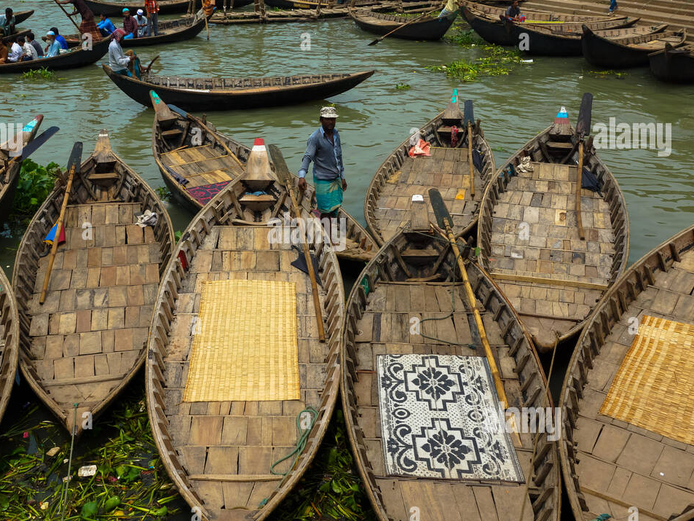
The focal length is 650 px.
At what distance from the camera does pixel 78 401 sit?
20.3 ft

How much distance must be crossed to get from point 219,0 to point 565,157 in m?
22.4

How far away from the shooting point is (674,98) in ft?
57.1

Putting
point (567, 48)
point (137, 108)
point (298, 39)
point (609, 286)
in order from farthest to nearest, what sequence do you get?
point (298, 39)
point (567, 48)
point (137, 108)
point (609, 286)

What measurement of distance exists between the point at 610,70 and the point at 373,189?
12600mm

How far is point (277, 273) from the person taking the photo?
7875mm

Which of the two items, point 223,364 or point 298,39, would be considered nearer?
point 223,364

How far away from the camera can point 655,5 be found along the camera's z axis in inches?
864

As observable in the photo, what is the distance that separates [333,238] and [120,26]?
20.6 metres

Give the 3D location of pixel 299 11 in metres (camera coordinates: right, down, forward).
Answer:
(-2.01, -10.48, 27.31)

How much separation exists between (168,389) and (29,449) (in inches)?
62.1

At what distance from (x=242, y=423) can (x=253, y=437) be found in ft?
0.65

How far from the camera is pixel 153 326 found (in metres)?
6.53

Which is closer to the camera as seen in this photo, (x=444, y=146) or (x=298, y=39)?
(x=444, y=146)

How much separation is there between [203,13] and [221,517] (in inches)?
892

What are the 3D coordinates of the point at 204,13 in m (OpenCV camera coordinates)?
(-5.39, -9.30, 24.23)

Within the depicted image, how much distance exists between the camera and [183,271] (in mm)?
7668

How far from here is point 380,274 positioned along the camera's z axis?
784 cm

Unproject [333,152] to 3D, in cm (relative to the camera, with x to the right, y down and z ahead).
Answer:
(-18, -142, 856)

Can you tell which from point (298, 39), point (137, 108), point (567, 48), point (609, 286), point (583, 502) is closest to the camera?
point (583, 502)

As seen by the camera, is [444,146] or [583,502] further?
[444,146]

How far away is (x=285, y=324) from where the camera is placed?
23.1 feet

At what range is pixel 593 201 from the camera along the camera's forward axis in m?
10.0
